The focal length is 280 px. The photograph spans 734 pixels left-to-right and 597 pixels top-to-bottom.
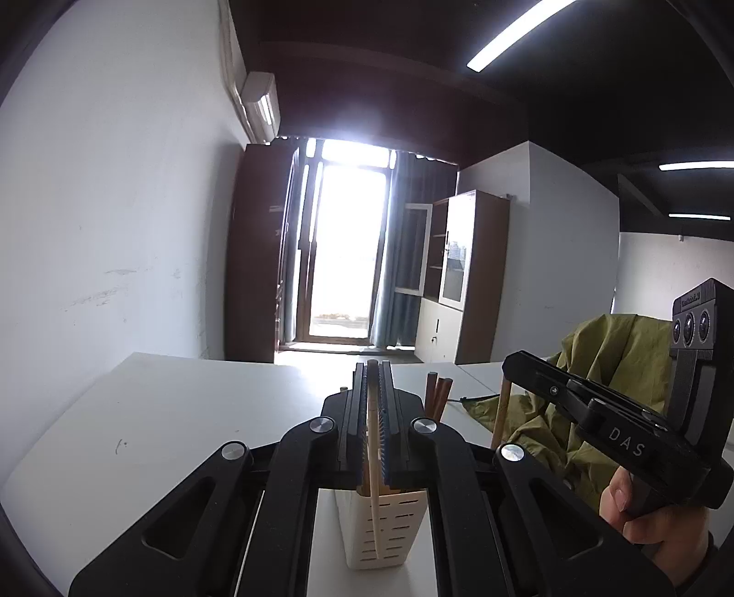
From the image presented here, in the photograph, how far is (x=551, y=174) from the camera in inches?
81.01

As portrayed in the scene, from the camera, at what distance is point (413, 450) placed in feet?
0.243

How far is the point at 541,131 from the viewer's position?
6.622ft

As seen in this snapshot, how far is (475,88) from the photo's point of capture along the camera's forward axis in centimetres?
197.6

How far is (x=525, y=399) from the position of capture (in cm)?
58.6

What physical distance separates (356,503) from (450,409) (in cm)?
52.9

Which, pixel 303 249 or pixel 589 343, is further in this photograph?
pixel 303 249

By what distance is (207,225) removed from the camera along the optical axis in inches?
59.04

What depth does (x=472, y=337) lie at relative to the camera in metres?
2.427

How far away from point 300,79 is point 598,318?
2957mm

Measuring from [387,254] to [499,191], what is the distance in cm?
145.5

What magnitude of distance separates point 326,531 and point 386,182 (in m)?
3.509

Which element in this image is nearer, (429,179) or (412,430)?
(412,430)

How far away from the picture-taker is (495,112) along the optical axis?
236.1 cm

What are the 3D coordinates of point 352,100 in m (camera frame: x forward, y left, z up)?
(2.377, 0.202, 2.110)

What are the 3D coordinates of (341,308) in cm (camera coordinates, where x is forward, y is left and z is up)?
(350.6, 37.8, -5.7)

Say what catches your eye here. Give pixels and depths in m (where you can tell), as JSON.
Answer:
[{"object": "white table", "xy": [174, 413], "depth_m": 0.476}, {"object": "bright glass door", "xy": [344, 256]}, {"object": "light wooden chopstick", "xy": [375, 481]}, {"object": "white wall", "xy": [114, 229]}, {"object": "cream slotted utensil holder", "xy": [383, 527]}]

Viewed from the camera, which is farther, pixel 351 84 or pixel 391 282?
pixel 391 282
